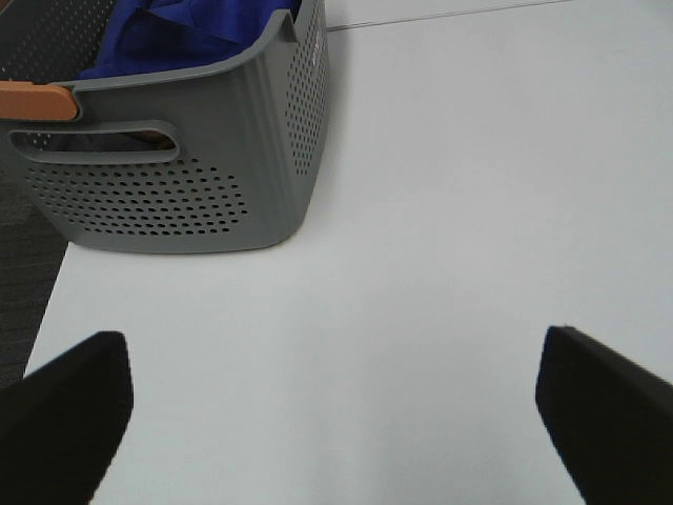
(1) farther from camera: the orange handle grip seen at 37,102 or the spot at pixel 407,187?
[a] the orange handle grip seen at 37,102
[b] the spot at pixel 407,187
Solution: b
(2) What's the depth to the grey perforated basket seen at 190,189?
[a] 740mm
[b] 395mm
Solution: b
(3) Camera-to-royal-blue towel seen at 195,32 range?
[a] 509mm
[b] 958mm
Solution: a
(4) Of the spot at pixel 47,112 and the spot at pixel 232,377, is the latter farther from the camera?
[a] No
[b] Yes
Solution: b
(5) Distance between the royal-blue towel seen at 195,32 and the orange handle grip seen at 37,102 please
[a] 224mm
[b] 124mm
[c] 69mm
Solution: a
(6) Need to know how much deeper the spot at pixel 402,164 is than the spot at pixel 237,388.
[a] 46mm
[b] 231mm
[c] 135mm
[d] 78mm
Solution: c
